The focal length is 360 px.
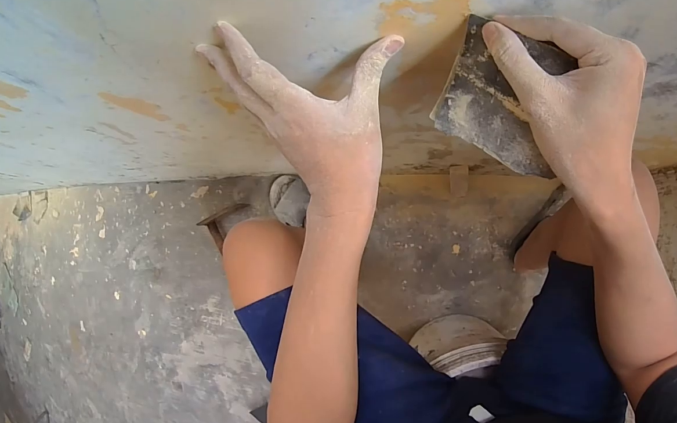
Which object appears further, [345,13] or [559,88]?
[345,13]

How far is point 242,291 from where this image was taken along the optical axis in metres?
0.35

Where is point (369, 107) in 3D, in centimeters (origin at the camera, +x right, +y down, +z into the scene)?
(2.1, -7.8, 26.0)

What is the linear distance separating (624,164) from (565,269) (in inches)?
10.24

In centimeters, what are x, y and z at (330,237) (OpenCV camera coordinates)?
(-0.6, 1.9, 27.2)

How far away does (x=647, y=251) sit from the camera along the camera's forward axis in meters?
0.18

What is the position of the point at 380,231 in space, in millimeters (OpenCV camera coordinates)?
(101, 49, 860)

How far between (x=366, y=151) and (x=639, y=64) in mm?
191

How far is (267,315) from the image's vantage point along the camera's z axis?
34.0 cm

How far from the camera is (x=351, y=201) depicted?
0.865ft

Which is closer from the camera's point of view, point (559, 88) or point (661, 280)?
point (559, 88)

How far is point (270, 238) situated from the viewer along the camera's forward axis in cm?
35.8

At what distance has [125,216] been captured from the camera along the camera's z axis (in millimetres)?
1008

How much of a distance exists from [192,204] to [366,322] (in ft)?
2.41

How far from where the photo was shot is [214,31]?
232 mm

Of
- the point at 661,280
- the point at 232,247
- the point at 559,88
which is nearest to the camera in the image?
the point at 559,88

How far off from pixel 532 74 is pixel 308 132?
0.15m

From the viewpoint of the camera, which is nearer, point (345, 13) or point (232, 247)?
point (345, 13)

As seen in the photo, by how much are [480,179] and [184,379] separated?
3.385 feet

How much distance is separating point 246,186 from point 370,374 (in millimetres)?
683

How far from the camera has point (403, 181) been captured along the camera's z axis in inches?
32.62

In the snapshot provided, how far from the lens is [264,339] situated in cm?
34.7

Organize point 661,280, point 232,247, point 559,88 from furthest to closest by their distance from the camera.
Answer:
point 232,247 > point 661,280 > point 559,88
